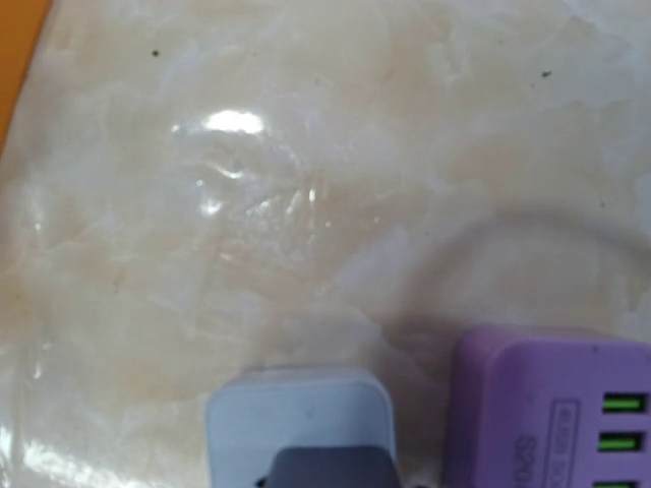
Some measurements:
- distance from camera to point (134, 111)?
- Maybe 0.149 m.
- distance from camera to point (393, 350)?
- Maybe 0.142 m.
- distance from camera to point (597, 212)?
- Maybe 0.142 m.
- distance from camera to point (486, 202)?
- Maybe 0.143 m.
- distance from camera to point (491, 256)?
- Maybe 0.142 m.
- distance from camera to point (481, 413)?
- Maybe 0.110 m.
